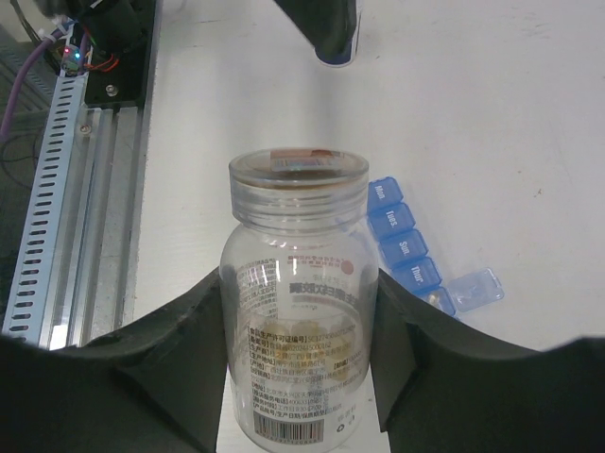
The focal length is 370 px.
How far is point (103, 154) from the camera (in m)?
0.412
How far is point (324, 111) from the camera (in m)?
0.416
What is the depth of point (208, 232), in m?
0.371
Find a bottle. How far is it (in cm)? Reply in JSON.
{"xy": [299, 261], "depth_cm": 9.6}
